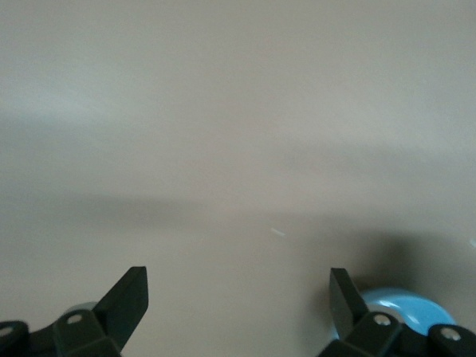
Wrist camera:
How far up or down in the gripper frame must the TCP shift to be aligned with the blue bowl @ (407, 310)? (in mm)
down 98
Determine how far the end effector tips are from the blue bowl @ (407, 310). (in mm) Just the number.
242
